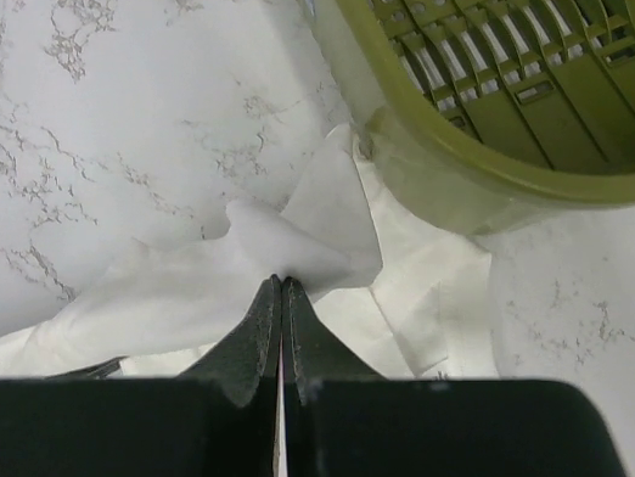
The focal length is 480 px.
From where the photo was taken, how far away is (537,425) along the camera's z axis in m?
0.033

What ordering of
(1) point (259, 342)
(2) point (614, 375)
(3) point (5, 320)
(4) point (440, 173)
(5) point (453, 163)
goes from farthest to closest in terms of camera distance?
(3) point (5, 320)
(2) point (614, 375)
(4) point (440, 173)
(5) point (453, 163)
(1) point (259, 342)

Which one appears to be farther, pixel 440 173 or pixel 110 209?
pixel 110 209

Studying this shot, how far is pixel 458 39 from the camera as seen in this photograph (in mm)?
326

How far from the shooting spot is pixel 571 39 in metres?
0.327

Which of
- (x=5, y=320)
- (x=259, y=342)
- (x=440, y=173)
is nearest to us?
(x=259, y=342)

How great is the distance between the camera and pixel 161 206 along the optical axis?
0.347m

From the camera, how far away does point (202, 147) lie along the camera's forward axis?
0.352 m

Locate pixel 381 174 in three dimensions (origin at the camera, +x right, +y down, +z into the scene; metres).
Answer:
(0.041, -0.041, 0.310)

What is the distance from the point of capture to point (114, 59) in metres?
0.372

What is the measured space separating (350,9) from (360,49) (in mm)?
16

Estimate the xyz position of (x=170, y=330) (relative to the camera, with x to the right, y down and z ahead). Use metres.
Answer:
(-0.068, 0.043, 0.218)

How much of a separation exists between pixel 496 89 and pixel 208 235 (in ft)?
0.731

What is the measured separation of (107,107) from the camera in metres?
0.365

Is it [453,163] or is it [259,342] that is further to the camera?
[453,163]

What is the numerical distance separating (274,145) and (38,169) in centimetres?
19.0

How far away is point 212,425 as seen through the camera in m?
0.039

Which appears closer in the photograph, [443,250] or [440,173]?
[440,173]

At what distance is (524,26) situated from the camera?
331 mm

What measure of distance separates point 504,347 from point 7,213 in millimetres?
376

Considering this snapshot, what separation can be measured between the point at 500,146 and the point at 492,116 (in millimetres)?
22

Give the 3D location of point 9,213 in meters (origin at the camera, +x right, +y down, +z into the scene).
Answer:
(-0.242, -0.019, 0.356)
